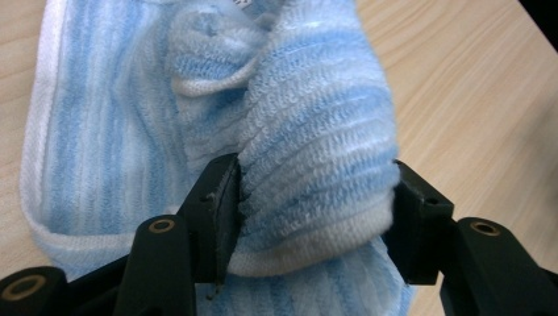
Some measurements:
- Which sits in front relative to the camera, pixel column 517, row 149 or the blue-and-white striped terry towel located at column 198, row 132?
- The blue-and-white striped terry towel located at column 198, row 132 sits closer.
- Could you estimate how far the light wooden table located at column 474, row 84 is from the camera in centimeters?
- About 23.0cm from the camera.
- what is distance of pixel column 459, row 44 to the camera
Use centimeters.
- 23.8cm or so.
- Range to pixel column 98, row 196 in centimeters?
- Somewhere near 12.3cm.
